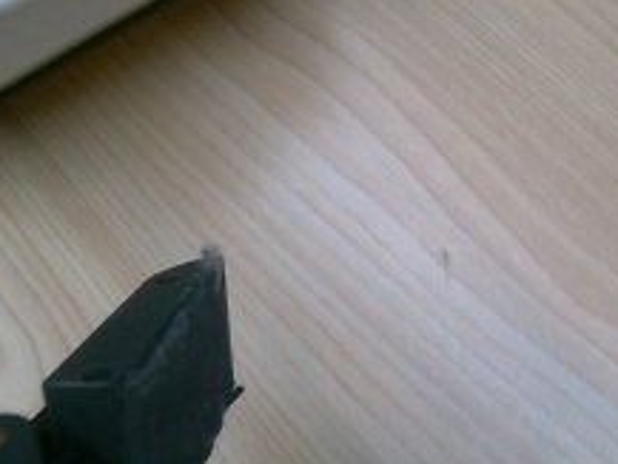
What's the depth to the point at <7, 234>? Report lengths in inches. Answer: approximately 7.0 in
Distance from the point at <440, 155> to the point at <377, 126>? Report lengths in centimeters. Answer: approximately 2.3 cm
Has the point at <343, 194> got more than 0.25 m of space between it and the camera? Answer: nope
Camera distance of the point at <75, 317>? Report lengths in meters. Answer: approximately 0.169 m
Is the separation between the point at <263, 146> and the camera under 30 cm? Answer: yep
